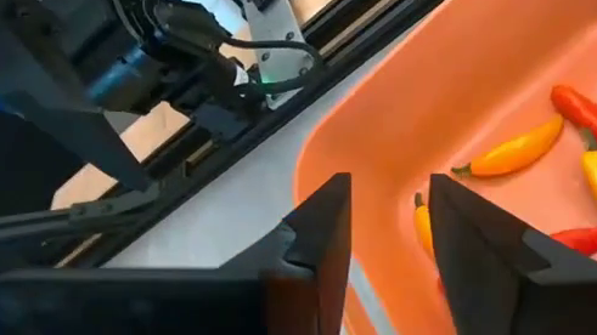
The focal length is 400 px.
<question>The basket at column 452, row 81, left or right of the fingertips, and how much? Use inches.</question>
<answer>right: 1.6 inches</answer>
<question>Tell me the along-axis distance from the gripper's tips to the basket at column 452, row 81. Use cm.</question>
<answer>10.5 centimeters</answer>
